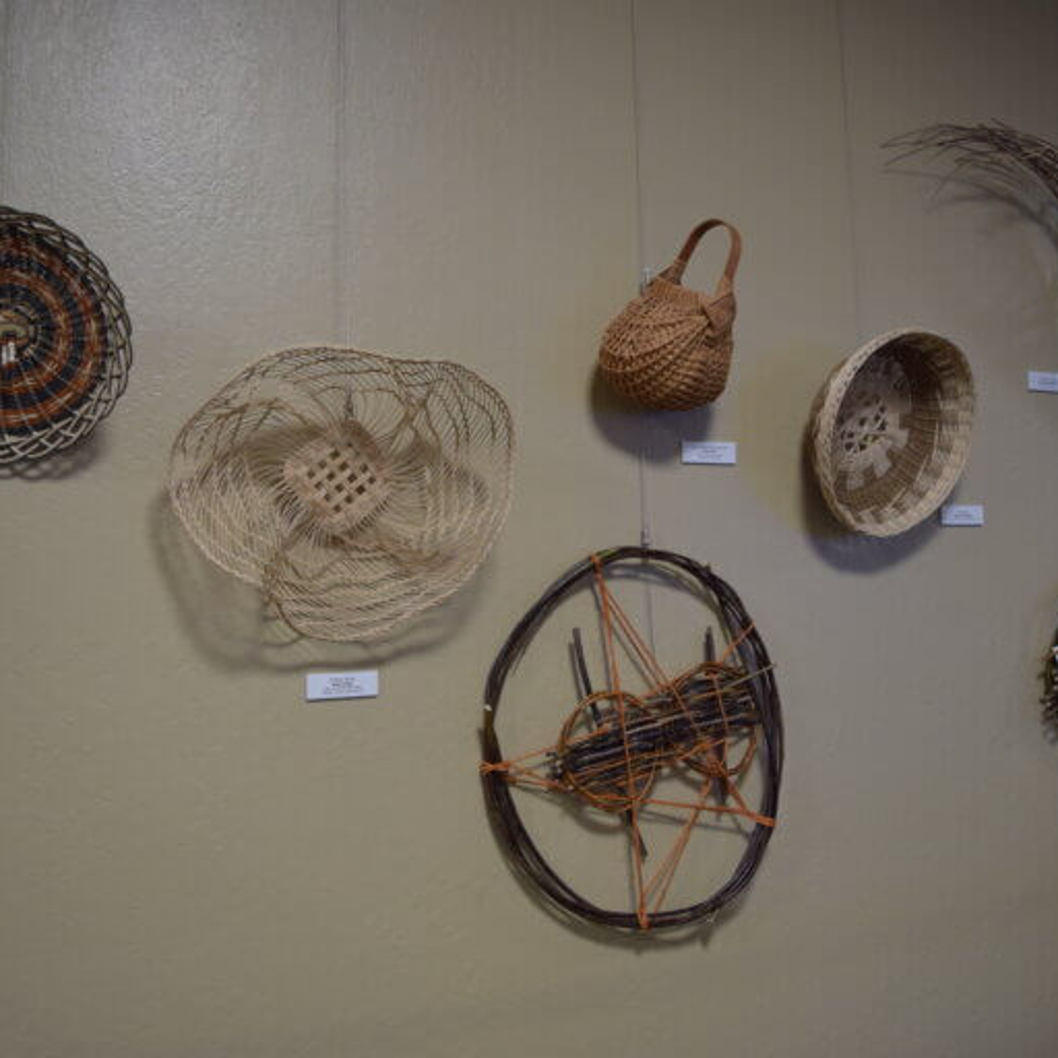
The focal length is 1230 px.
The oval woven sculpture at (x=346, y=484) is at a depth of 5.5 ft.
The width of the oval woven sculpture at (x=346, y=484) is 1.5 ft.
